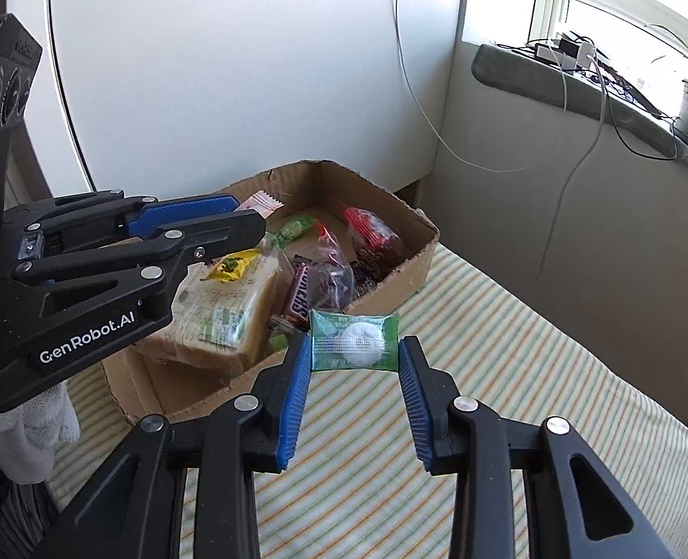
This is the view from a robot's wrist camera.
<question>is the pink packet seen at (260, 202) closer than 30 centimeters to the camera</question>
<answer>yes</answer>
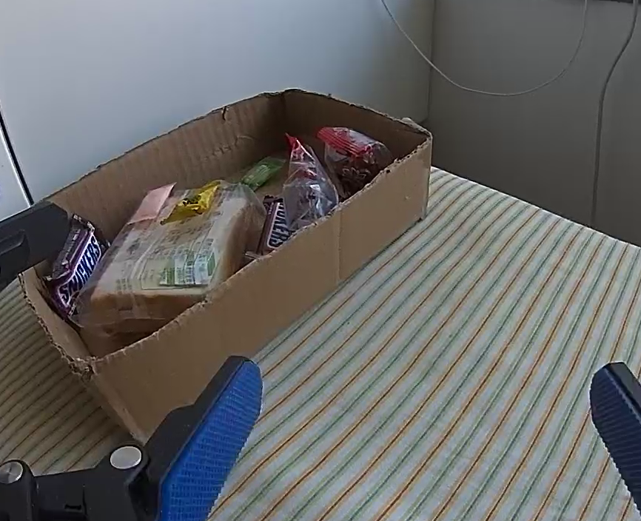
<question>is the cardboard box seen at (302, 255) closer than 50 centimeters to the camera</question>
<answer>yes</answer>
